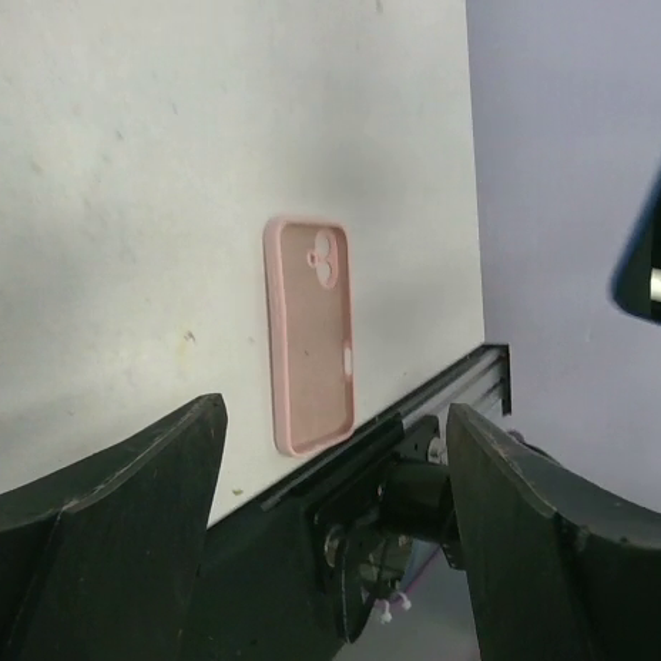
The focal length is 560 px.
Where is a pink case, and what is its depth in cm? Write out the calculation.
Position in the image: (308, 288)
Endpoints: (304, 220), (317, 452)
Apparent size = √((317 - 304)² + (452 - 220)²) = 232 px
Physical size ≈ 15.2 cm
Depth = focal length × physical size / apparent size = 560 × 15.2 / 232 = 36.7 cm
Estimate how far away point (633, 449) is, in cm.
65.9
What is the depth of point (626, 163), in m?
0.574
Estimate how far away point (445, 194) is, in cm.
54.4
